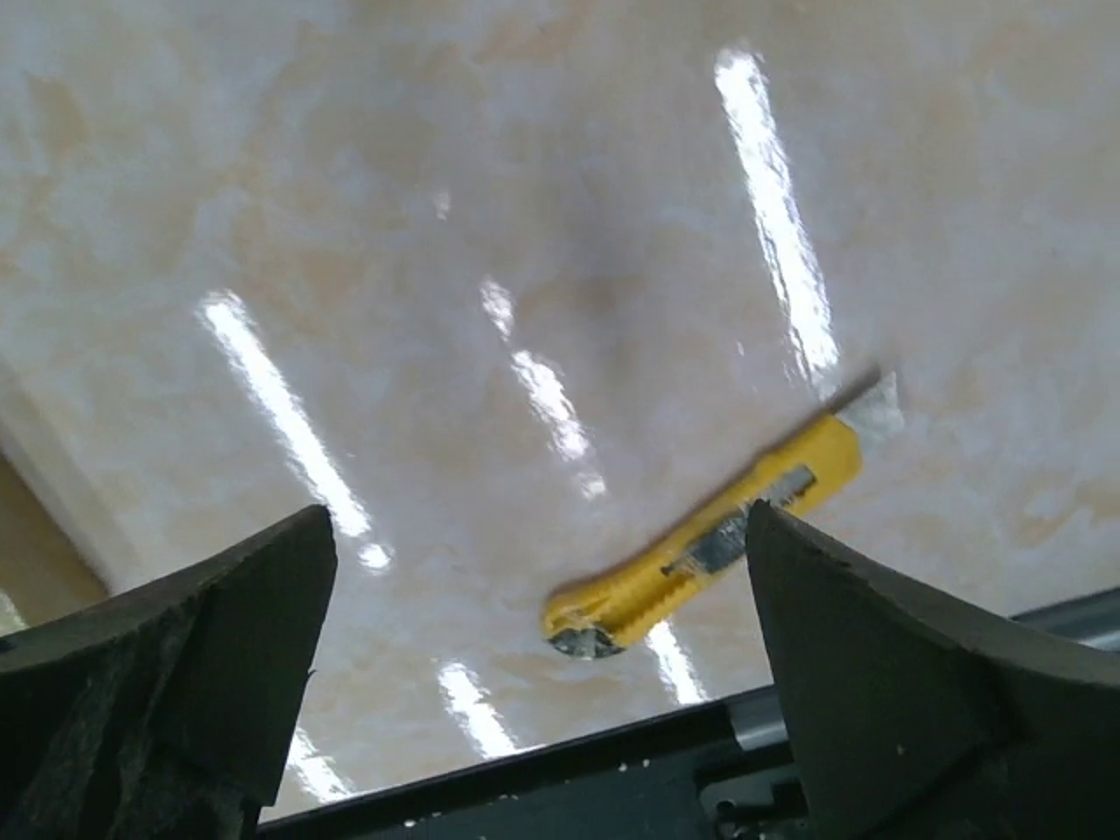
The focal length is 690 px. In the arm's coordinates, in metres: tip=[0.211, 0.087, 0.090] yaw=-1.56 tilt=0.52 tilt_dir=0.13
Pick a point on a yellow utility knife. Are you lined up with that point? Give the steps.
Yellow utility knife: pixel (597, 616)
Spot straight below the gripper: (562, 400)
Error right in the picture ≈ 0.014 m
Error up in the picture ≈ -0.079 m
Picture right, in the arm's axes = (cos(yaw), sin(yaw)) = (cos(-1.56), sin(-1.56)) = (0.011, -1.000)
Picture up, in the arm's axes = (-sin(yaw), cos(yaw)) = (1.000, 0.011)
Move = error right × picture right + error up × picture up = 0.014 × (0.011, -1.000) + (-0.079) × (1.000, 0.011) = (-0.079, -0.015) m
New position = tip + move = (0.211, 0.087) + (-0.079, -0.015) = (0.132, 0.072) m
Length of the move = √((-0.079)² + (-0.015)²) = 0.080 m
Lined up (within 0.02 m)? 0.080 ≥ 0.02, so no
